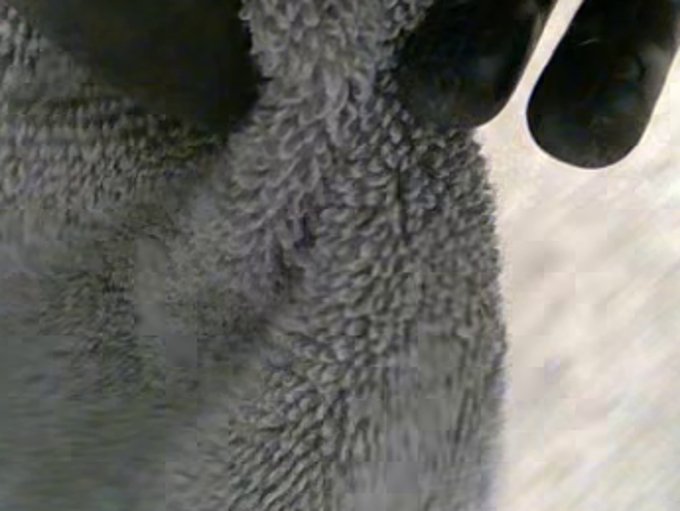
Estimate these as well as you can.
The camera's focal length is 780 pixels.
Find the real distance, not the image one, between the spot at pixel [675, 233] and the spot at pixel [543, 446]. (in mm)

It comes to 187 millimeters.

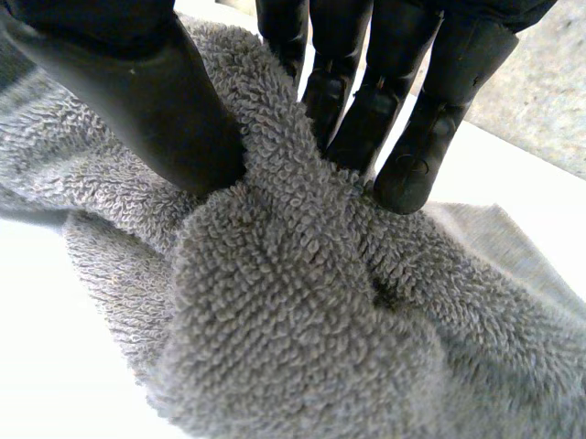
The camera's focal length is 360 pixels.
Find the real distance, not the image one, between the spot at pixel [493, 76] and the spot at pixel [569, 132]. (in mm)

It comes to 122 millimeters.

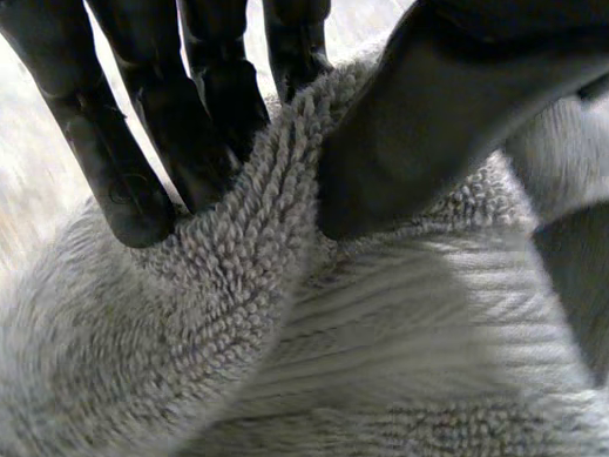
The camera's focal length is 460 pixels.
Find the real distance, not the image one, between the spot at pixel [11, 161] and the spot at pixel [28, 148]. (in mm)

It comes to 31 millimeters.

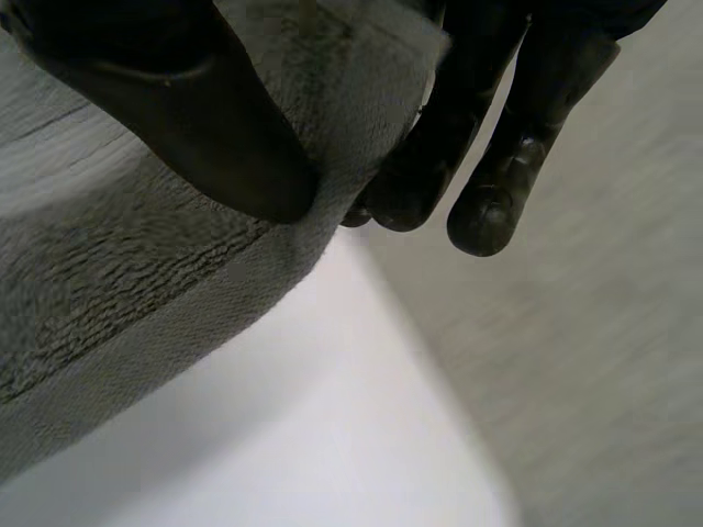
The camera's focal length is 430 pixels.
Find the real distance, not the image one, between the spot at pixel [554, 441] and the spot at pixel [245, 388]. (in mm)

It comes to 433 millimeters.

